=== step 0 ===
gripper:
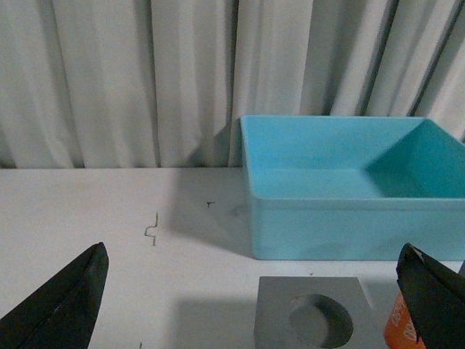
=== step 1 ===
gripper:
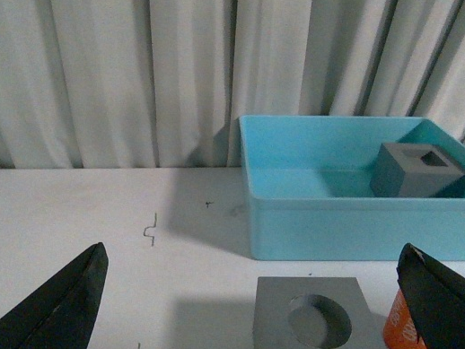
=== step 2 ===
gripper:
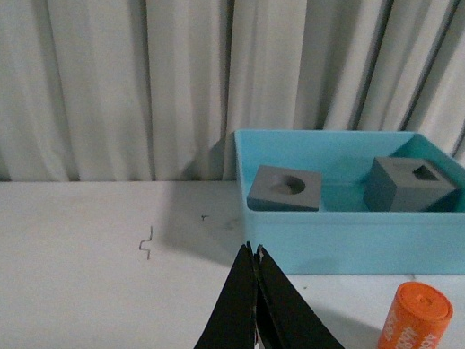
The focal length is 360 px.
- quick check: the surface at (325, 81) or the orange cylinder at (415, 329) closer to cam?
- the orange cylinder at (415, 329)
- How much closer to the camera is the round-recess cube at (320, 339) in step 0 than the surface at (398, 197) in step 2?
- 21.2 cm
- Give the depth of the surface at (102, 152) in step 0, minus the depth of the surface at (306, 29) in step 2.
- 8.0 cm
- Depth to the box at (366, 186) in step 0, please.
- 60.0 cm
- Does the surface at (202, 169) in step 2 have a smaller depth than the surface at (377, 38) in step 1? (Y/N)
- N
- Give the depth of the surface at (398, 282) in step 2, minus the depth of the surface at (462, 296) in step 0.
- 37.8 cm
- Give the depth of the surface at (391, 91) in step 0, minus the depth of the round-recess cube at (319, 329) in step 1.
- 27.5 cm
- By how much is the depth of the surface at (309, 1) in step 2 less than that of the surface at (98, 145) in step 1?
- 9.1 cm
